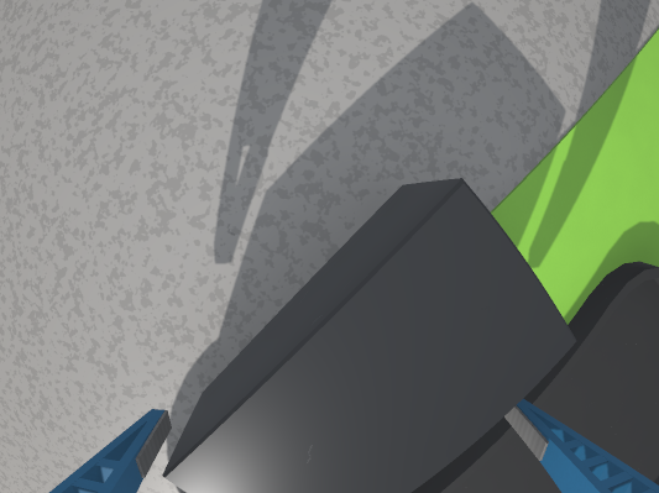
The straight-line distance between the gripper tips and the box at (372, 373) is 3.3 cm.
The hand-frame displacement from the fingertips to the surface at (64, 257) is 10.9 cm left, 4.7 cm up and 3.2 cm forward.
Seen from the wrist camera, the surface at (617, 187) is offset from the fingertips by 12.6 cm right.
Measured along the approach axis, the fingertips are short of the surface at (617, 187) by 3.2 cm.
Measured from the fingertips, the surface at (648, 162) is 18.4 cm away.
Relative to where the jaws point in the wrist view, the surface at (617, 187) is 8.1 cm up.
